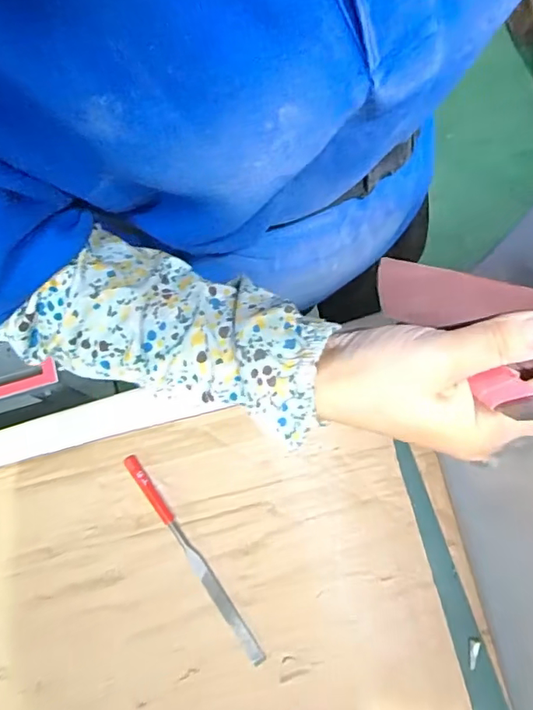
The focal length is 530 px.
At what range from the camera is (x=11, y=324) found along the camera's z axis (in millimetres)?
248

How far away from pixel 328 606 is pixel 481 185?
105.8cm

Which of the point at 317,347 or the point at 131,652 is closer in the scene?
the point at 317,347

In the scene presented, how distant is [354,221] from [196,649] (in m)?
0.335

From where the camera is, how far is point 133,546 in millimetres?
411

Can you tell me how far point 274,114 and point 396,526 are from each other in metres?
0.323

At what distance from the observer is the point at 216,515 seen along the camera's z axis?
411 millimetres

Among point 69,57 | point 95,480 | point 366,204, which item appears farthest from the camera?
point 95,480

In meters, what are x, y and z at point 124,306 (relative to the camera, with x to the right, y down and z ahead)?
(-0.067, -0.023, 0.249)

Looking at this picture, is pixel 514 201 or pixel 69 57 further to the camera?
pixel 514 201

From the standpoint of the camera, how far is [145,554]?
16.17 inches

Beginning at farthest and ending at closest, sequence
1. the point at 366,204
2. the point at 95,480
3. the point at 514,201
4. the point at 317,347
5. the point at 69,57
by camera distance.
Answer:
the point at 514,201
the point at 95,480
the point at 366,204
the point at 317,347
the point at 69,57

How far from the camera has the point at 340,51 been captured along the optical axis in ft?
0.620

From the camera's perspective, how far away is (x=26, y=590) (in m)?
0.400

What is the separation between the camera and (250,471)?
41.3cm

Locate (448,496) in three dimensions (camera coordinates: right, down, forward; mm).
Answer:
(143, 111, 413)

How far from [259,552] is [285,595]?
0.036 metres

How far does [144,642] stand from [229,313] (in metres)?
0.281

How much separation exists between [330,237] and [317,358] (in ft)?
0.522

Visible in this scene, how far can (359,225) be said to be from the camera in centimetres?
38.0

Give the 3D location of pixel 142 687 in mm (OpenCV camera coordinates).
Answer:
(-91, 243, 385)

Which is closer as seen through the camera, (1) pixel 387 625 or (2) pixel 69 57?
(2) pixel 69 57

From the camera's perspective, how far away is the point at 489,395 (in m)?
0.214
